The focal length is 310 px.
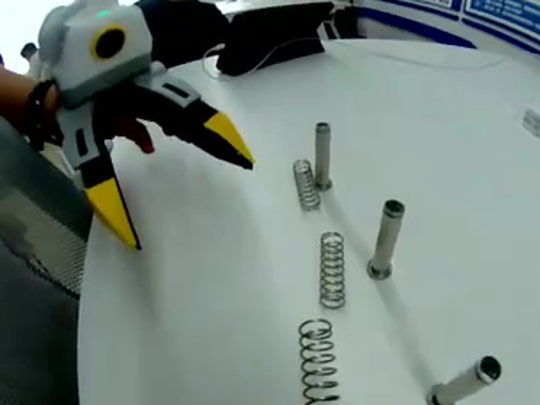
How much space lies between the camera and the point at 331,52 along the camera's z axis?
59.8cm

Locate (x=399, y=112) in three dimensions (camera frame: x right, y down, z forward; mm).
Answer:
(161, -124, 363)

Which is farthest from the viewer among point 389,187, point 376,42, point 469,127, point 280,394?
point 376,42

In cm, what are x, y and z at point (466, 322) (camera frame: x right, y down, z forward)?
(12.2, 7.2, 15.1)

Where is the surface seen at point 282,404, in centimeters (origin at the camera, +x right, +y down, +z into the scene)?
(0.3, 10.3, 13.4)

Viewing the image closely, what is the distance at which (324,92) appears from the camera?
0.42 m

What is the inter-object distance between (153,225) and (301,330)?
0.516ft

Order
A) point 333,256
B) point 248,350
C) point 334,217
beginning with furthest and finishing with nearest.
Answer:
1. point 334,217
2. point 333,256
3. point 248,350

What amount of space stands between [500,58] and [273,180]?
0.98 meters

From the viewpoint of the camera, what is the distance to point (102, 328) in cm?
18.3

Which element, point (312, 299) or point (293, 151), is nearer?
point (312, 299)

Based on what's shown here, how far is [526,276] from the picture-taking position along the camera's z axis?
16.6cm

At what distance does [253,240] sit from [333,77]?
1.171ft

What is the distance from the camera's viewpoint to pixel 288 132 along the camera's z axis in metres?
0.34

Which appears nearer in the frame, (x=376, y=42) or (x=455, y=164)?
(x=455, y=164)

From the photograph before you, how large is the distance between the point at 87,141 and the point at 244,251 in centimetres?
14.0

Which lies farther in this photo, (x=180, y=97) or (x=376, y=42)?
(x=376, y=42)

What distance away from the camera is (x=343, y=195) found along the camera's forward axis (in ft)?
0.82

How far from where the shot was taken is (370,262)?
0.19 metres

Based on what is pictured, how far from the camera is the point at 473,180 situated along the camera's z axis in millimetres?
252

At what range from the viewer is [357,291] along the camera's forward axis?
181mm

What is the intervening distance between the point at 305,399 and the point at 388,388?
0.05m

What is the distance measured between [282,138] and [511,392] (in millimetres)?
307
